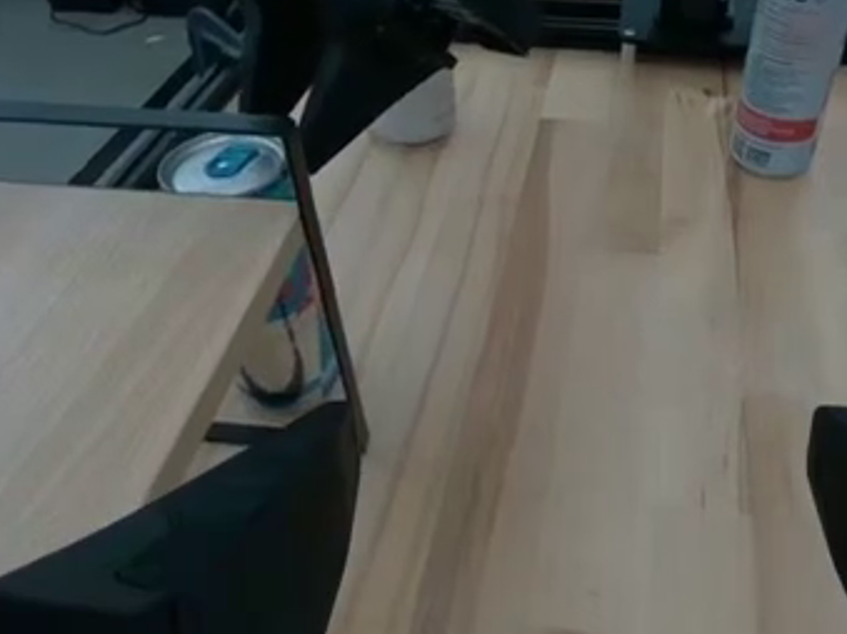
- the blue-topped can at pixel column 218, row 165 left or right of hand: left
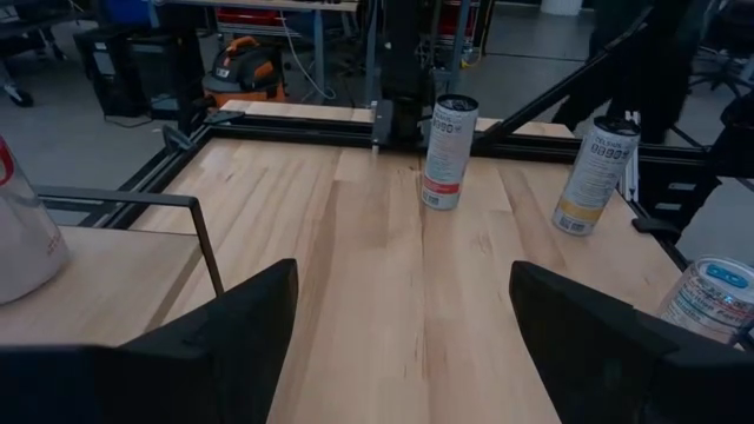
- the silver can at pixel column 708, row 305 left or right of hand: right
